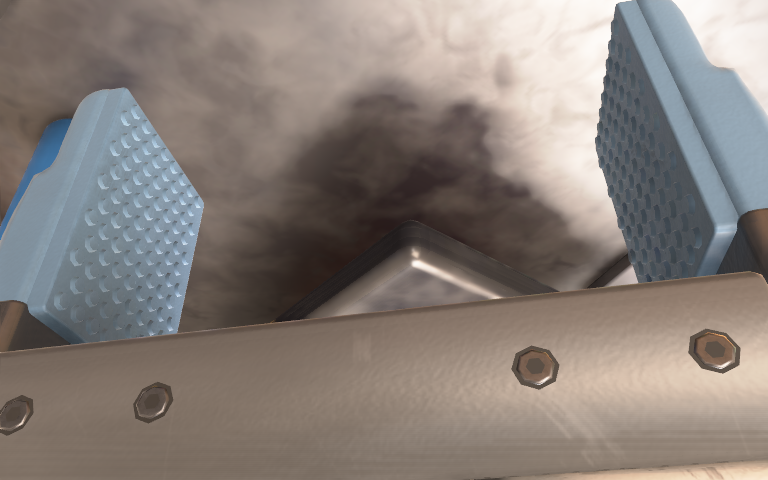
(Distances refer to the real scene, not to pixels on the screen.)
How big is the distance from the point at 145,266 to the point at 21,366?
1.79 inches

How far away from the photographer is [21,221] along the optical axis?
101mm

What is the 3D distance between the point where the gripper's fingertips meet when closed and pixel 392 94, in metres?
0.275

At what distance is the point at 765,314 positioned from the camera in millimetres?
61

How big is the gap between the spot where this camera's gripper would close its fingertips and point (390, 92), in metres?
0.274

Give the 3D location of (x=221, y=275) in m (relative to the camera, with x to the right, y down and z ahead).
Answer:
(-0.155, 0.034, 0.567)

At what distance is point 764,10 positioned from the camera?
1.147 ft

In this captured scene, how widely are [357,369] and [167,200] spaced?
8.1 centimetres

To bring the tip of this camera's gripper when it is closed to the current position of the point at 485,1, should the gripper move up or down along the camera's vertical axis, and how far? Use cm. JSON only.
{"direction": "up", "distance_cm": 11.1}

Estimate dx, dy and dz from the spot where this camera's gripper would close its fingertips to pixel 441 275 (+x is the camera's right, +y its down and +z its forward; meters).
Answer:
(0.039, 0.049, 0.254)

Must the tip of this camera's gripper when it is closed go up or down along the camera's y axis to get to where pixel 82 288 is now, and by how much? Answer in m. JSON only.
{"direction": "down", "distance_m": 0.034}

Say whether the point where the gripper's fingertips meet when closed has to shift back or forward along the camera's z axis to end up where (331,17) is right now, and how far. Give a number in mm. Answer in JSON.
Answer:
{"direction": "forward", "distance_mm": 219}

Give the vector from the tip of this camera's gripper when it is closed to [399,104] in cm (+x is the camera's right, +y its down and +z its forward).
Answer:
(1.2, -6.5, 27.3)

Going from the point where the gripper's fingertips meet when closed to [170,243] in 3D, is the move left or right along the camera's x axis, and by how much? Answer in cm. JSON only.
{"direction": "left", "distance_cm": 4.5}

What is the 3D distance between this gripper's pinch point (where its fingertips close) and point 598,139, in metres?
0.049

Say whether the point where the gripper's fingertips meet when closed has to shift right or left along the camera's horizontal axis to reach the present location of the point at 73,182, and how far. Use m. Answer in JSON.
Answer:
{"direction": "left", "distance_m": 0.053}

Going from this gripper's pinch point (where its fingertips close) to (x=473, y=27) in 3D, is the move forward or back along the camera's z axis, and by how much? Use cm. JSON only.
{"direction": "forward", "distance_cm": 22.6}

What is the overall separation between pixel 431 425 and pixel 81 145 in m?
0.086

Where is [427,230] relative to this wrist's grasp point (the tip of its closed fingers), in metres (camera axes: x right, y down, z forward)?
(0.030, 0.020, 0.253)

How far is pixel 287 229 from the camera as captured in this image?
0.511 metres
